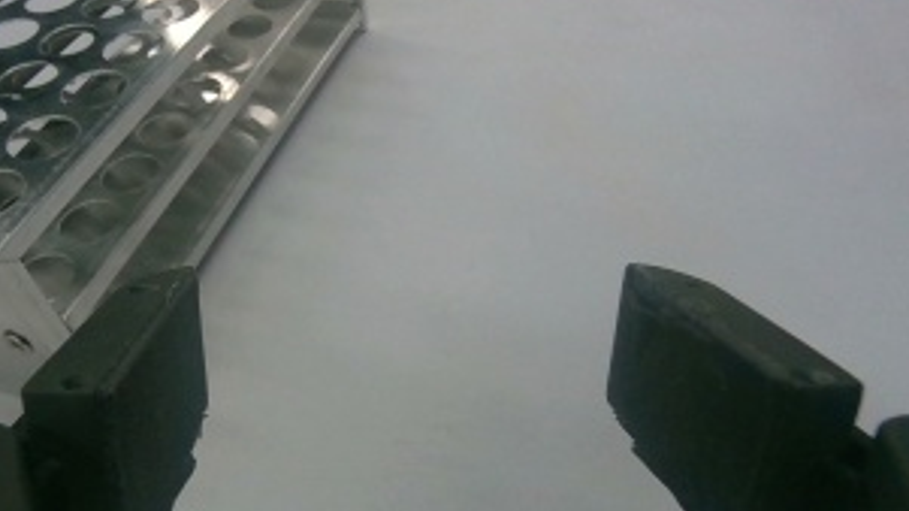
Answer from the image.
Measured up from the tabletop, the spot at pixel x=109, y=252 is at 43 mm.
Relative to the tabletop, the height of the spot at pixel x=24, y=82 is 72 mm.
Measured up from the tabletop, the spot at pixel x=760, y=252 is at 0 mm.
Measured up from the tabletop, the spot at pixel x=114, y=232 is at 43 mm.
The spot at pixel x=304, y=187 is 0 mm above the tabletop.
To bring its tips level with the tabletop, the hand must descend 80 mm.
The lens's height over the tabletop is 172 mm.
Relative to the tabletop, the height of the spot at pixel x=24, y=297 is 57 mm.
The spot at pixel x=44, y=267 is 43 mm above the tabletop.
